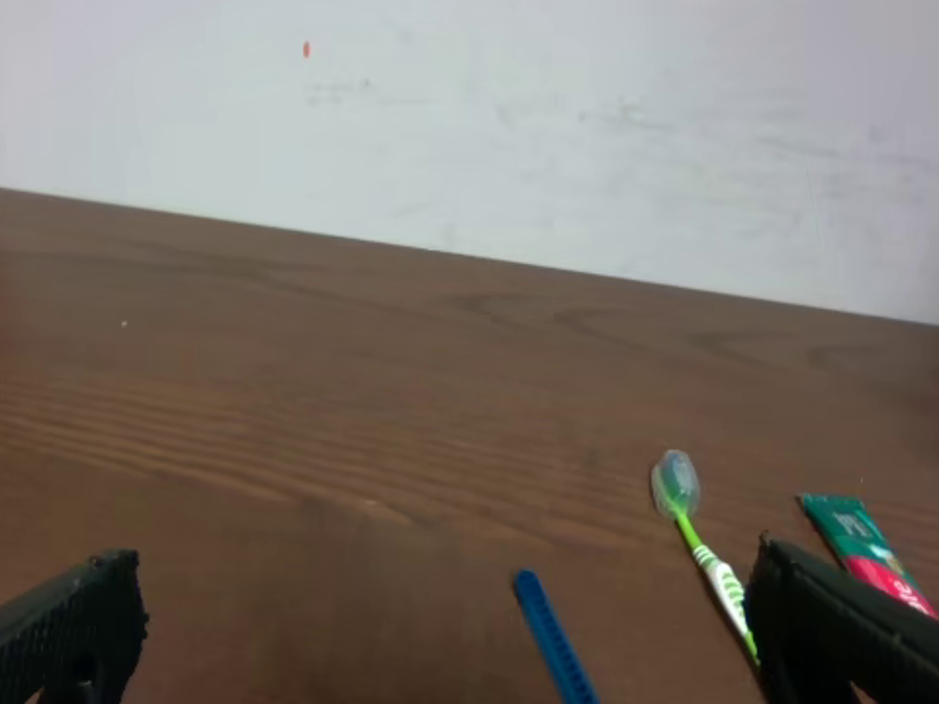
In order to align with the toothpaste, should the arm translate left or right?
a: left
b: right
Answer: b: right
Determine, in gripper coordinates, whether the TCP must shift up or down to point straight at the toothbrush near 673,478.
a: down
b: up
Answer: a: down
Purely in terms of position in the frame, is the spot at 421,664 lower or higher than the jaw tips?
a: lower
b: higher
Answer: a: lower
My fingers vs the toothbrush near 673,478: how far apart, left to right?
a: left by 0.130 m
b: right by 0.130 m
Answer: b: right by 0.130 m
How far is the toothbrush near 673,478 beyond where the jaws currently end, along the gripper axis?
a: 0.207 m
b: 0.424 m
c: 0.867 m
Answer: a: 0.207 m
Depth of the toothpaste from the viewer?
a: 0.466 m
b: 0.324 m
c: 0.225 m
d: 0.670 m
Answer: b: 0.324 m
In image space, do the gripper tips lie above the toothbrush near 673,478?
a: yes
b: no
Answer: b: no
